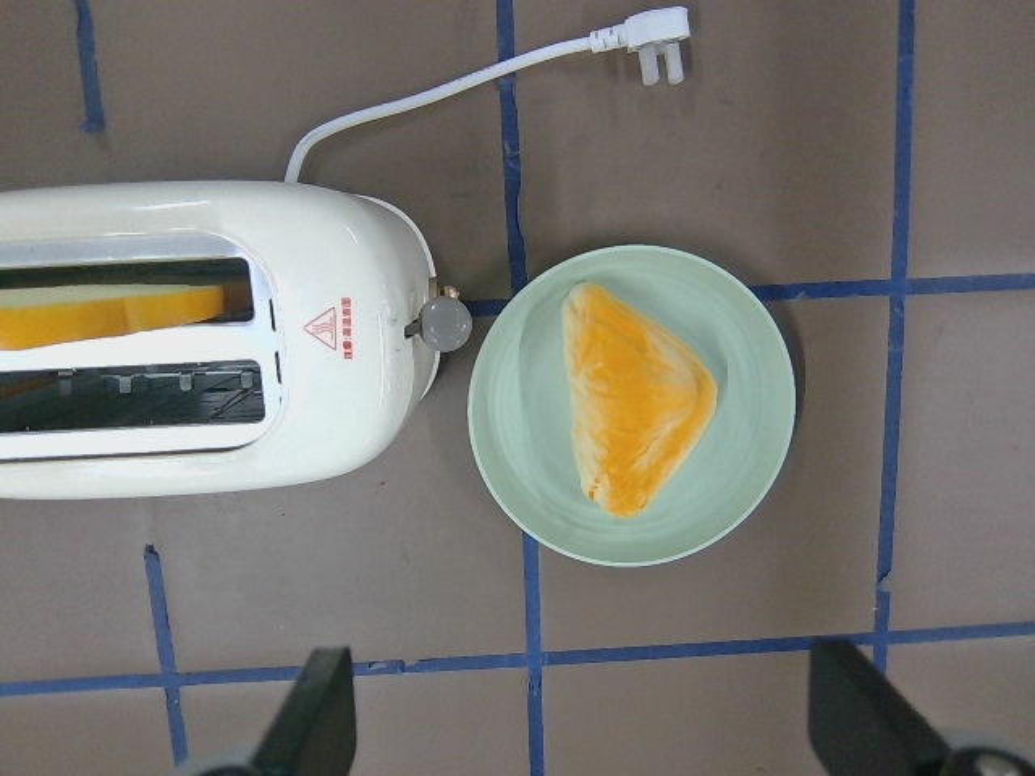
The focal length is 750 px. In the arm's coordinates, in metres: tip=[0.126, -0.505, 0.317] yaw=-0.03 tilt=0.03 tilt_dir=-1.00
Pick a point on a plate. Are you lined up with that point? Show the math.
Plate: pixel (519, 413)
Going straight down, the gripper lands at: (532, 420)
Gap right in the picture ≈ -0.008 m
Gap up in the picture ≈ 0.006 m
Picture right, in the arm's axes = (cos(yaw), sin(yaw)) = (cos(-0.03), sin(-0.03)) = (1.000, -0.030)
Picture up, in the arm's axes = (-sin(yaw), cos(yaw)) = (0.030, 1.000)
Move = gap right * picture right + gap up * picture up = -0.008 * (1.000, -0.030) + 0.006 * (0.030, 1.000) = (-0.008, 0.006) m
New position = tip + move = (0.126, -0.505) + (-0.008, 0.006) = (0.118, -0.499) m
Length of the move = sqrt((-0.008)^2 + 0.006^2) = 0.010 m
Lined up (within 0.02 m)? 0.010 < 0.02, so yes
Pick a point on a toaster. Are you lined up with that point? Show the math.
Toaster: pixel (285, 388)
Going straight down, the gripper lands at: (532, 420)
Gap right in the picture ≈ -0.107 m
Gap up in the picture ≈ 0.042 m
Picture right, in the arm's axes = (cos(yaw), sin(yaw)) = (cos(-0.03), sin(-0.03)) = (1.000, -0.030)
Picture up, in the arm's axes = (-sin(yaw), cos(yaw)) = (0.030, 1.000)
Move = gap right * picture right + gap up * picture up = -0.107 * (1.000, -0.030) + 0.042 * (0.030, 1.000) = (-0.106, 0.045) m
New position = tip + move = (0.126, -0.505) + (-0.106, 0.045) = (0.020, -0.460) m
Length of the move = sqrt((-0.106)^2 + 0.045^2) = 0.115 m
Lined up (within 0.02 m)? 0.115 >= 0.02, so no
